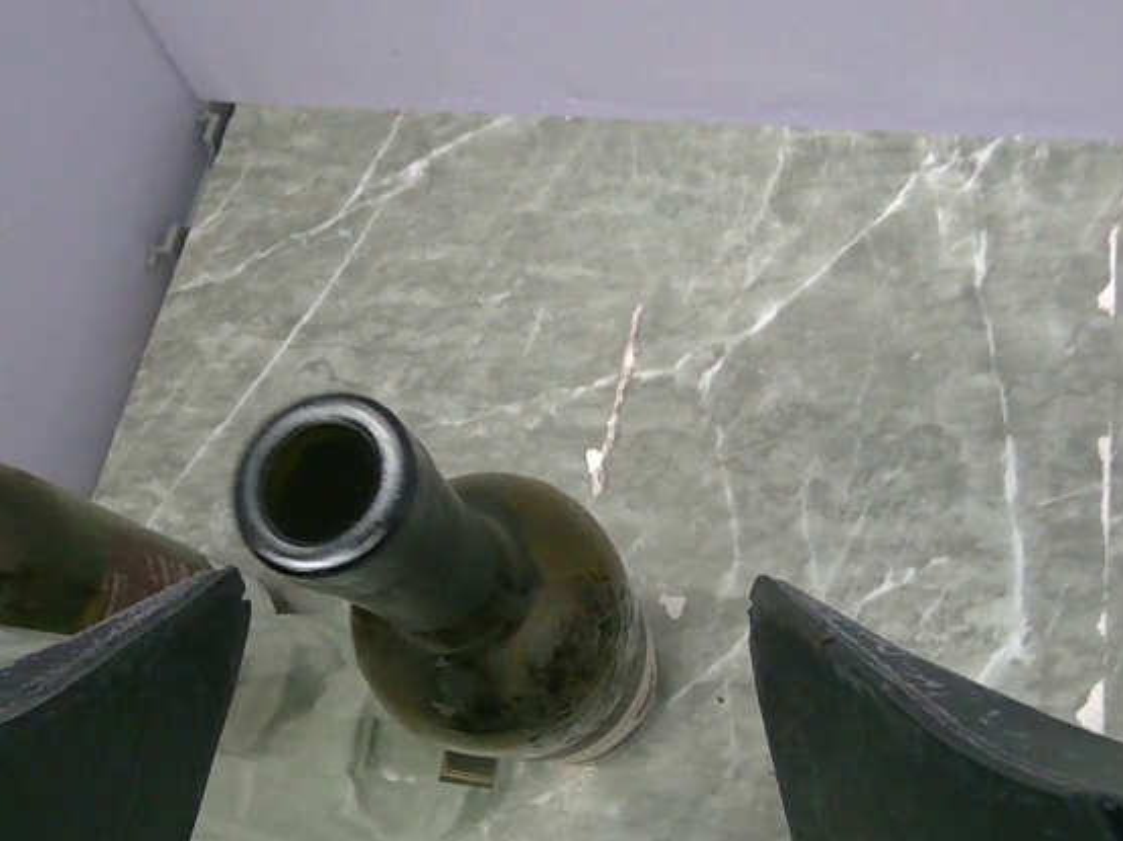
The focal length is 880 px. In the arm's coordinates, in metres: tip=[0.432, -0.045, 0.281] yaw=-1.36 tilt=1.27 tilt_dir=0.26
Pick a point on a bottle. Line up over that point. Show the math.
Bottle: at (505, 659)
Where the gripper would land: (547, 662)
Error right in the picture ~ -0.009 m
Error up in the picture ~ 0.000 m
Picture right, in the arm's axes = (cos(yaw), sin(yaw)) = (cos(-1.36), sin(-1.36)) = (0.209, -0.978)
Picture up, in the arm's axes = (-sin(yaw), cos(yaw)) = (0.978, 0.209)
Move = error right * picture right + error up * picture up = -0.009 * (0.209, -0.978) + 0.000 * (0.978, 0.209) = (-0.002, 0.009) m
Target = tip + move = (0.432, -0.045) + (-0.002, 0.009) = (0.430, -0.036) m
Distance to move = sqrt((-0.002)**2 + 0.009**2) = 0.009 m
Lined up before moving (within 0.02 m)? 0.009 < 0.02, so yes
